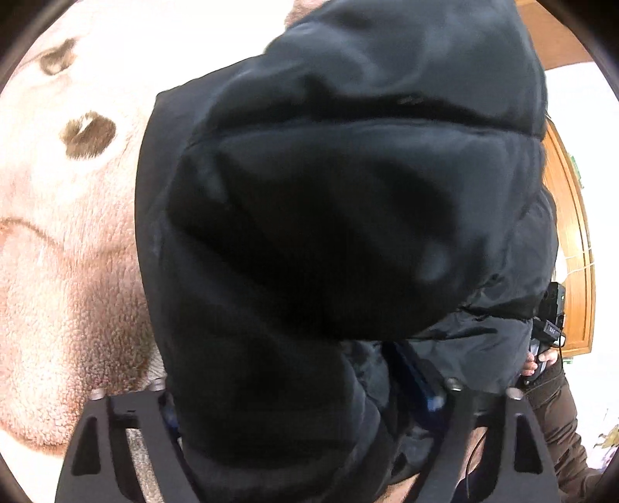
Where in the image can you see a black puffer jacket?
(329, 217)

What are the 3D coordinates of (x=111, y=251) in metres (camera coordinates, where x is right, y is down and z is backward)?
(-0.222, -0.022, -0.202)

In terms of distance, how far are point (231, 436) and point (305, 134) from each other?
0.083m

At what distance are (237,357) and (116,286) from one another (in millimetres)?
242

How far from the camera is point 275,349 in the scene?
5.9cm

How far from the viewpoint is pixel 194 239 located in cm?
5.8

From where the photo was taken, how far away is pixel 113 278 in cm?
20.2

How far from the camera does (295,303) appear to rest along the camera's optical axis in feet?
0.201

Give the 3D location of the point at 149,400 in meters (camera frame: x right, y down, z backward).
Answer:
(-0.055, 0.045, -0.060)

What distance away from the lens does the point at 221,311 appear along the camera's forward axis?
0.186ft

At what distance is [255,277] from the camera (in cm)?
5.9

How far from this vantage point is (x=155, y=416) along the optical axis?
57mm

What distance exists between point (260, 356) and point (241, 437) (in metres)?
0.028

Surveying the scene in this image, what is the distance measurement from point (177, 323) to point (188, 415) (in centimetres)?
3.0

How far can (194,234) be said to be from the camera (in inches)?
2.27
